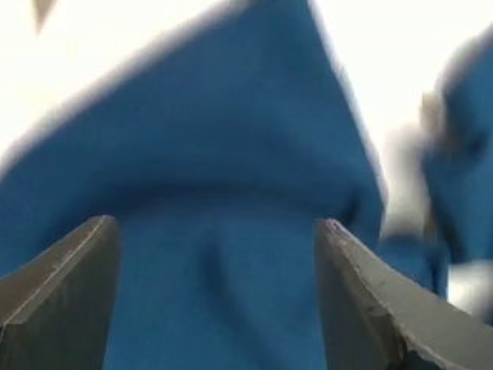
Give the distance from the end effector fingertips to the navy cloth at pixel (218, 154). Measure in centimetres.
Distance is 8.8 cm.
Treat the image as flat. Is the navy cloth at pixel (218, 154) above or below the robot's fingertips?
The navy cloth at pixel (218, 154) appears above the robot's fingertips in the image.
